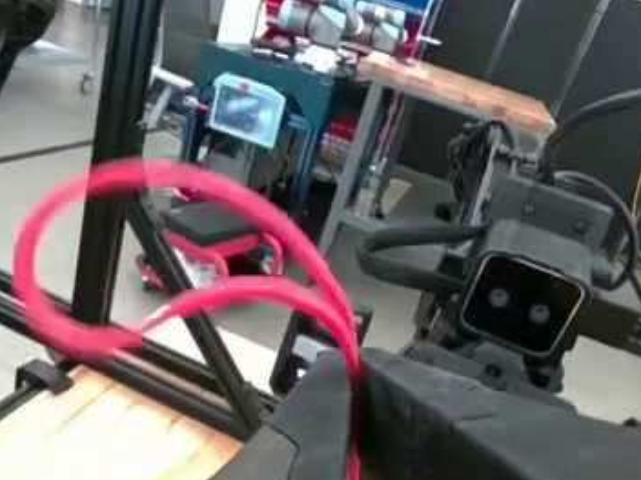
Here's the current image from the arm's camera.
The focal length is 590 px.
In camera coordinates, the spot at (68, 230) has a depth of 8 feet.
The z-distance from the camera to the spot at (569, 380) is 9 feet.
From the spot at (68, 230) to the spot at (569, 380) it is 8 feet.
